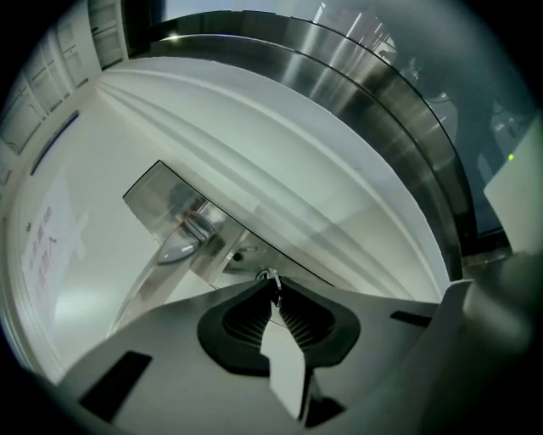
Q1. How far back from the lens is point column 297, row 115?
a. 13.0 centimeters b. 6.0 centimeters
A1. a

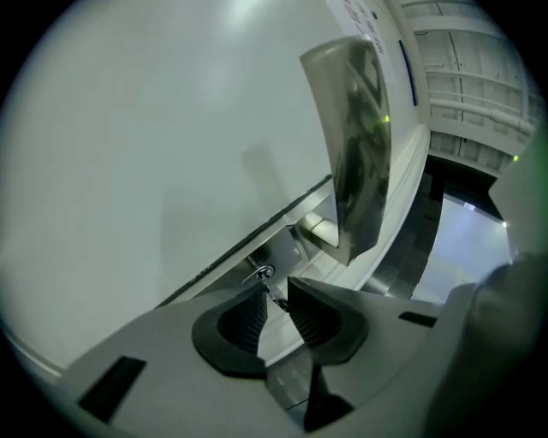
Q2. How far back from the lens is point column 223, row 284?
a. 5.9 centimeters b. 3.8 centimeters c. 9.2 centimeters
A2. c

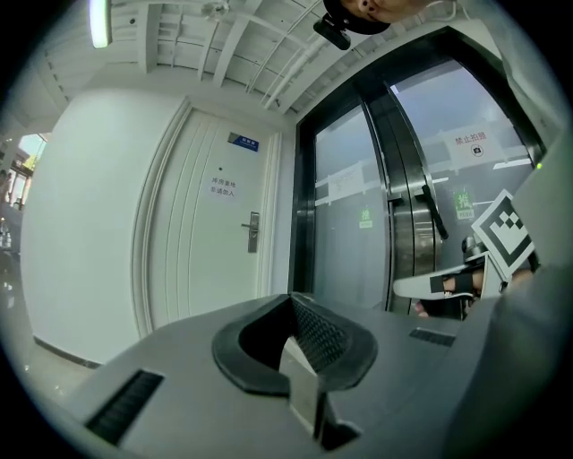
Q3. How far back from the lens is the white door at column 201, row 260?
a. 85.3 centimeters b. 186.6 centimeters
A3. a

